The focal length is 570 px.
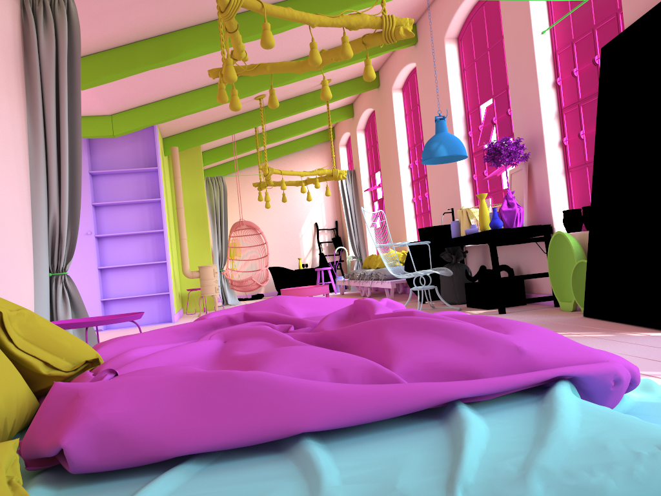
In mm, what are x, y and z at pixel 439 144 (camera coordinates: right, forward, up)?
(1209, 6328, 1211)

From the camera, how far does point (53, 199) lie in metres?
3.99

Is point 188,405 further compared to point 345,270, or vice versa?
point 345,270

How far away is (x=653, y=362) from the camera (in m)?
2.78

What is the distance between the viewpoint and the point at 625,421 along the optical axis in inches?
50.2

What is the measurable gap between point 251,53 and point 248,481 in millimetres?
7002

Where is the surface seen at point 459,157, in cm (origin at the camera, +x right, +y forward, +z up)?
(151, 668, 114)

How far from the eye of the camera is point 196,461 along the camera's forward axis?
1235mm

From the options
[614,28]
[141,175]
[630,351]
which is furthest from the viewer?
[141,175]

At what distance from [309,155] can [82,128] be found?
7545 millimetres

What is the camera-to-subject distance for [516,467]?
1.11 metres

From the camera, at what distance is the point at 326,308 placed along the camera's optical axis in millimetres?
2799

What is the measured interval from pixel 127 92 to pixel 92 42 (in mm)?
1616

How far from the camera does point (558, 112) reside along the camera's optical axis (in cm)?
572

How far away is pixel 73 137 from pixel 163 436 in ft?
11.6

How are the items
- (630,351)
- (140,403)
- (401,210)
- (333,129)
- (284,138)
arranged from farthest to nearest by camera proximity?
(333,129) → (284,138) → (401,210) → (630,351) → (140,403)

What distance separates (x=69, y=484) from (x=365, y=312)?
3.53ft

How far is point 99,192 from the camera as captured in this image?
8.62 meters

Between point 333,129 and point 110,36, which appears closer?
point 110,36

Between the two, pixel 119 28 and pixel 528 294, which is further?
pixel 528 294

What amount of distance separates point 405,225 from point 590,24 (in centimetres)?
514

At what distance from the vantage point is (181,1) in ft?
17.6

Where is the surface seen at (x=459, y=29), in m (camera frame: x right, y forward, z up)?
(1.72, 7.63, 3.00)
